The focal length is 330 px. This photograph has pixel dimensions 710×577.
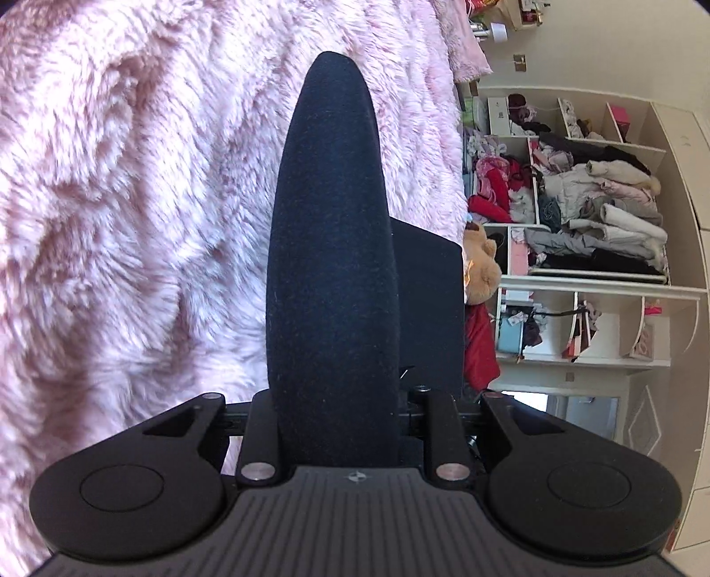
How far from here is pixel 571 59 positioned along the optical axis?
166.6cm

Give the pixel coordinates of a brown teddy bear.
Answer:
(482, 271)

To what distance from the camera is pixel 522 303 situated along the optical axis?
6.644 ft

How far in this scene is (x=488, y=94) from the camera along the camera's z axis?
2329 mm

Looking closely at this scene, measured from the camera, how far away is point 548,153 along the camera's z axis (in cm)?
203.3

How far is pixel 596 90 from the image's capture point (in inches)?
72.25

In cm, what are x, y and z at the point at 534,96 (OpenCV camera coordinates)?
(153.0, -170.9, 217.1)

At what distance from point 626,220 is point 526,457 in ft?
7.548

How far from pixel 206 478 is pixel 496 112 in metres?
2.953

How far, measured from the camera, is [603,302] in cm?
180.2

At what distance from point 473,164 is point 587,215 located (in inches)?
35.55

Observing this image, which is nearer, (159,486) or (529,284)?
(159,486)

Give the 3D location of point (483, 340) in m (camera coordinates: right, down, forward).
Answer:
(0.320, 0.111, 0.793)

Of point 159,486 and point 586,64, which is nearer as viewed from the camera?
point 159,486

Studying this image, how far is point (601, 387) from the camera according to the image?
2.137 metres

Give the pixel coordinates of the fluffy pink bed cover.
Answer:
[133, 200]

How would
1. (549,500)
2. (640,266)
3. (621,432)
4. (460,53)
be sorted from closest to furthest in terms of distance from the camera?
(549,500) < (460,53) < (640,266) < (621,432)

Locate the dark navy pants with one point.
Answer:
[331, 249]

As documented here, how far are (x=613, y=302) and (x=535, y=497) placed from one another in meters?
2.403

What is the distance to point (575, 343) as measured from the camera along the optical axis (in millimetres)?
1851
